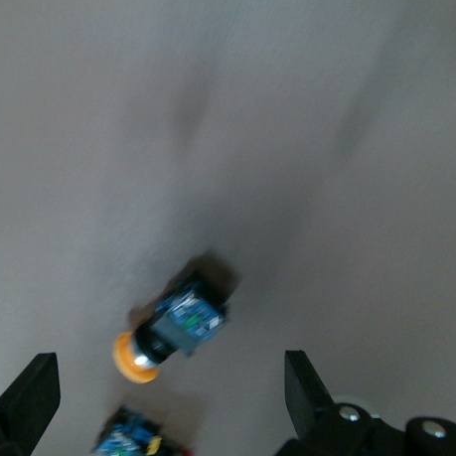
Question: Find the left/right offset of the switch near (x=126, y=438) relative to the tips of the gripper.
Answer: left: 4.3 cm

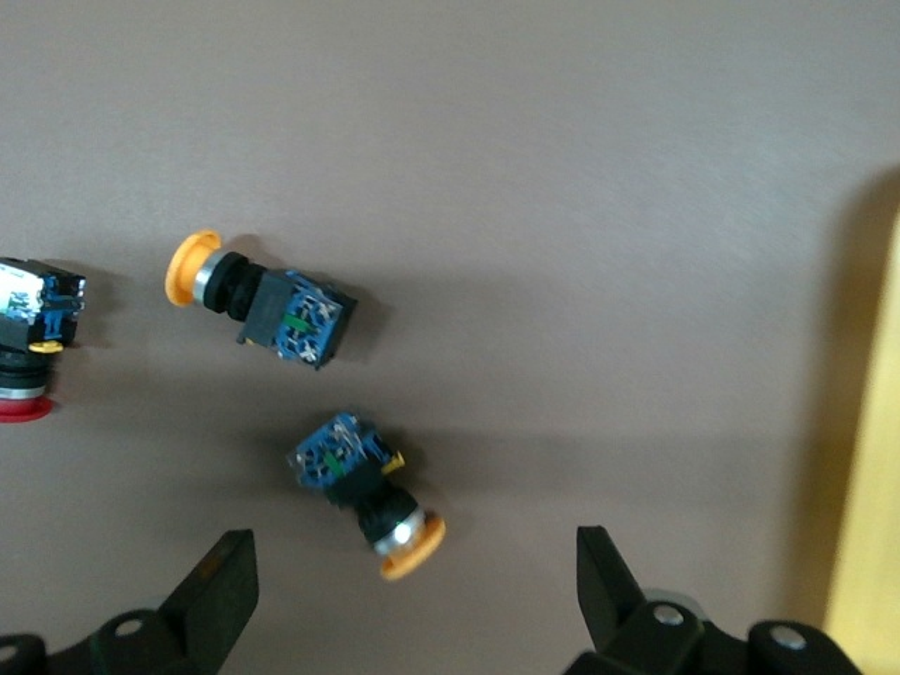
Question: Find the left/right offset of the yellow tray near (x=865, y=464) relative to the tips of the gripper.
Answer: right: 18.1 cm

